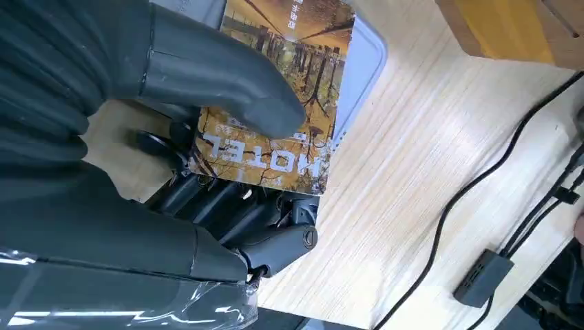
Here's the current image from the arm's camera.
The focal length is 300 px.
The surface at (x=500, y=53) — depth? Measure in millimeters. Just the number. 215
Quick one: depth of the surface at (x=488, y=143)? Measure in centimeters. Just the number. 29.9
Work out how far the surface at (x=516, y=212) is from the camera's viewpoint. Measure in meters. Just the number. 0.360
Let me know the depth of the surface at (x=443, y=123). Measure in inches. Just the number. 10.3
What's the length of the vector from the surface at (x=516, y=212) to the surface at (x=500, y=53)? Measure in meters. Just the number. 0.235
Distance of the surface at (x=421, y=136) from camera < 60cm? Yes
